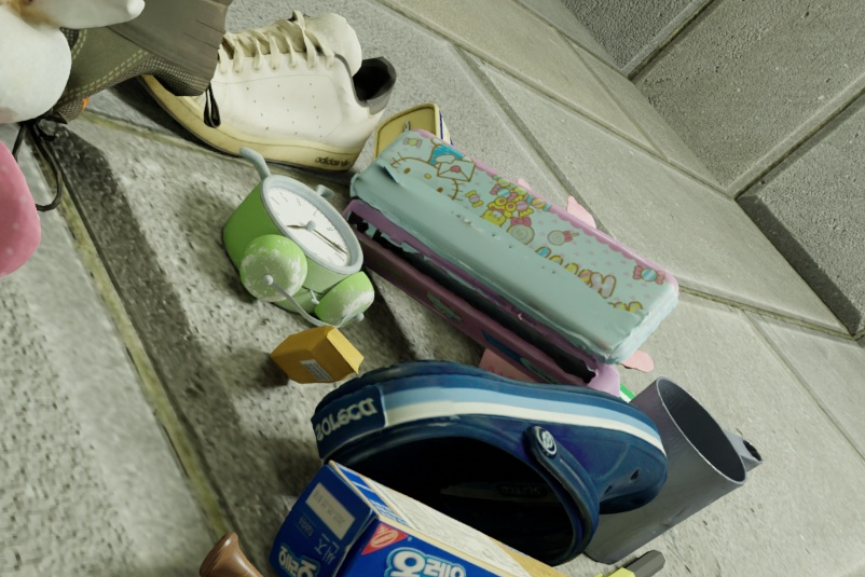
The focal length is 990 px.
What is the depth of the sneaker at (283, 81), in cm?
69.4
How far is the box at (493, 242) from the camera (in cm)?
63.4
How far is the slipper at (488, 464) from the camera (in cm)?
52.4
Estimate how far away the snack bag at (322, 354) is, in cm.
50.3
